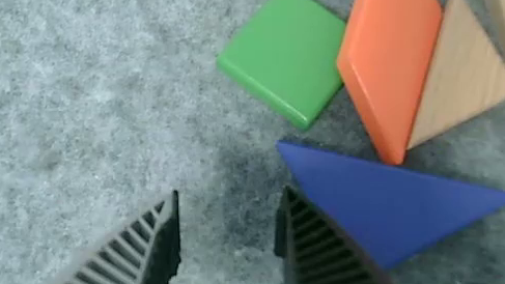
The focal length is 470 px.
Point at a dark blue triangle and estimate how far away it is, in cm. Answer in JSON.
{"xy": [397, 206], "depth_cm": 12.1}
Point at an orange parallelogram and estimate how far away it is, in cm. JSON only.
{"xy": [391, 91], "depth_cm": 12.2}
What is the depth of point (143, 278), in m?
0.093
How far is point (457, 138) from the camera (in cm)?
13.1
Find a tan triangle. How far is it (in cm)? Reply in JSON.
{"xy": [458, 76], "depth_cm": 12.5}
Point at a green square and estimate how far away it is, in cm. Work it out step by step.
Location: (285, 55)
Endpoints: (249, 19), (339, 89)
Apparent span = √((339 − 249)² + (89 − 19)²) = 114 px
Real span ≈ 3.3 cm
Distance from the camera = focal length × real span ÷ apparent span = 470 × 3.3 ÷ 114 = 13.6 cm
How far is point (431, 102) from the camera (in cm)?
12.5
